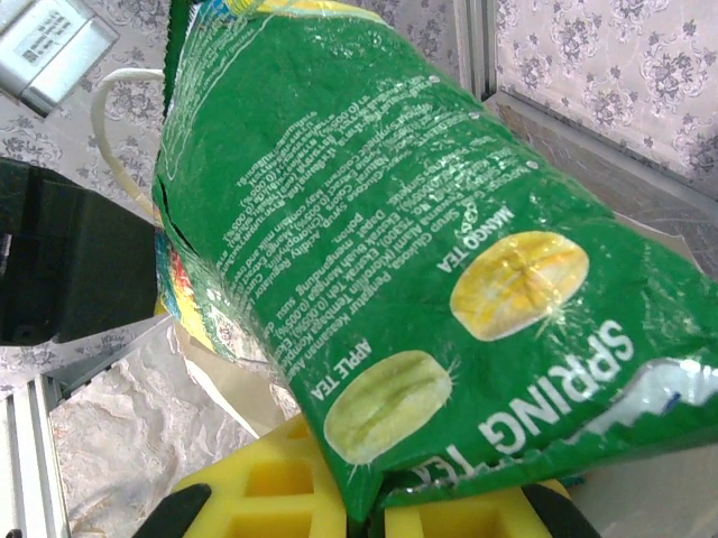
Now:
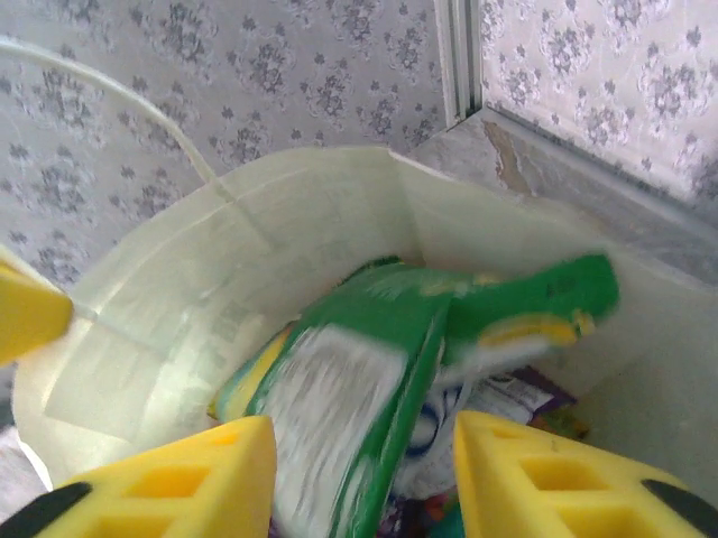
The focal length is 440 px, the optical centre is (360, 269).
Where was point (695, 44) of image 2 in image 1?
[690, 34]
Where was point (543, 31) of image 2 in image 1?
[554, 21]
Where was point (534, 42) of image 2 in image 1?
[546, 30]
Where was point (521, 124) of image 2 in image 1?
[533, 107]
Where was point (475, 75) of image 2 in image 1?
[490, 63]
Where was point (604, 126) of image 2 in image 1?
[610, 107]
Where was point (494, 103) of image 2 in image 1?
[507, 87]
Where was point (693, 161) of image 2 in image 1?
[690, 139]
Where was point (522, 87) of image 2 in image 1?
[534, 73]
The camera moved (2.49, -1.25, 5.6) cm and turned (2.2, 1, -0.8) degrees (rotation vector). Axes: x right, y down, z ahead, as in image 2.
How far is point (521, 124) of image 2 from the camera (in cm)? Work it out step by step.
Match in image 1: (533, 107)
Lens distortion: small
With the camera's turn undone = (533, 107) rotated by (-2.2, -1, 0.8) degrees = (524, 129)
Shift in y = 129 - 124 = 5 px, too small to triangulate
Depth by eye ≈ 54.4 cm
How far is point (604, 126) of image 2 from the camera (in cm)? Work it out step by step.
Match in image 1: (610, 107)
Lens distortion: small
With the camera's turn undone = (610, 107) rotated by (-2.2, -1, 0.8) degrees = (599, 131)
Shift in x = 599 - 604 = -5 px, too small to triangulate
Depth by eye ≈ 45.7 cm
